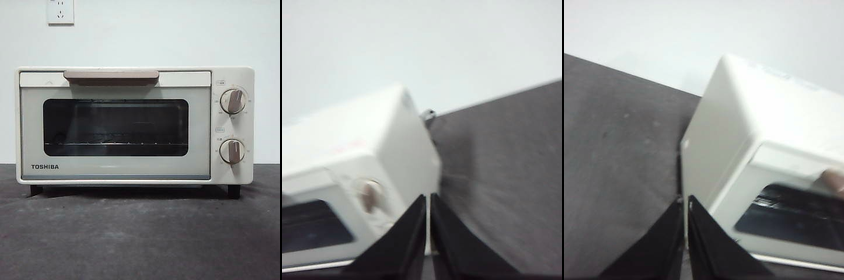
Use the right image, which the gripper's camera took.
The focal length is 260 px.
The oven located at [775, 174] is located 0.157 meters from the end effector's fingertips.
